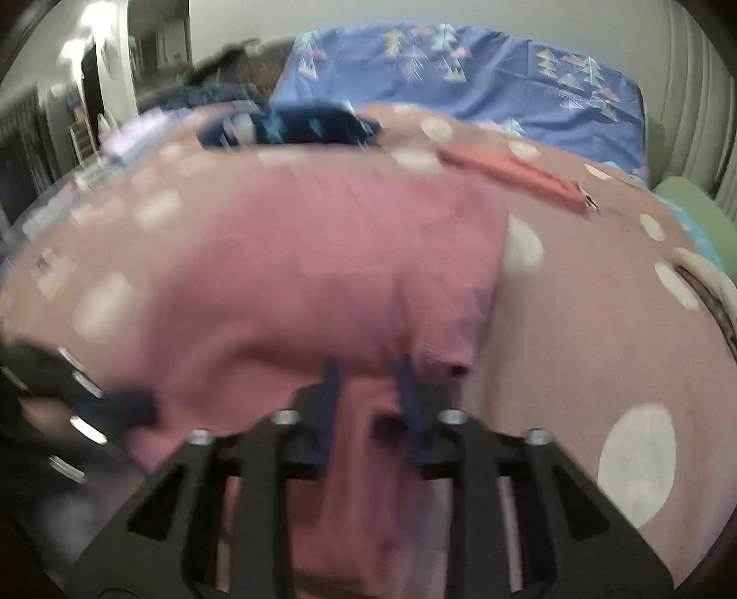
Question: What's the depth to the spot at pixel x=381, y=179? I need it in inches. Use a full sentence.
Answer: In camera coordinates, the spot at pixel x=381, y=179 has a depth of 9.4 inches.

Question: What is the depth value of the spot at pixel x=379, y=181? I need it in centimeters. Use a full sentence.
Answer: The camera is separated from the spot at pixel x=379, y=181 by 23.6 centimeters.

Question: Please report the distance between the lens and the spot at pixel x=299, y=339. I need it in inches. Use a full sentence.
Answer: The estimated depth of the spot at pixel x=299, y=339 from the camera is 4.9 inches.

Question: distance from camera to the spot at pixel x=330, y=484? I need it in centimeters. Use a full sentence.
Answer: Along the camera's viewing axis, the spot at pixel x=330, y=484 is 9.2 centimeters out.

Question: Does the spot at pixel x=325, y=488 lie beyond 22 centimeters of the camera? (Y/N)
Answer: N.

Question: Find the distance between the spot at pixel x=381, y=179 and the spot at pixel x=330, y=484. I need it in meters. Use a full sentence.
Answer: In the real scene, the spot at pixel x=381, y=179 and the spot at pixel x=330, y=484 are separated by 0.232 meters, point to point.

